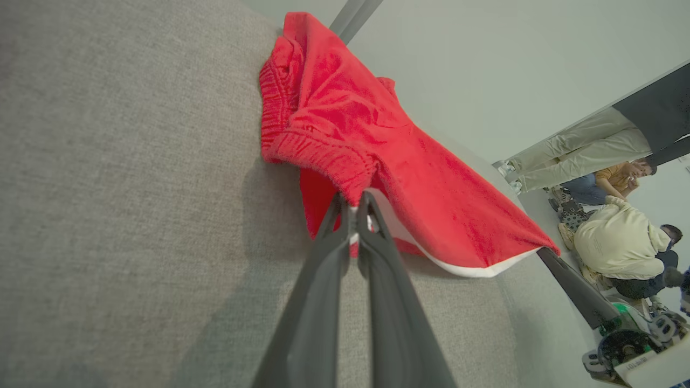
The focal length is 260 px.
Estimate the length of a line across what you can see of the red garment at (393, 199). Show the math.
Actual span ~ 23.6 cm
Endpoints: (262, 68), (468, 275)
Span in pixels = sqrt((468 - 262)**2 + (275 - 68)**2) = 292 px
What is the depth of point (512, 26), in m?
0.615
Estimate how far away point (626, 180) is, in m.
2.023
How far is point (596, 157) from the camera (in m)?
1.331
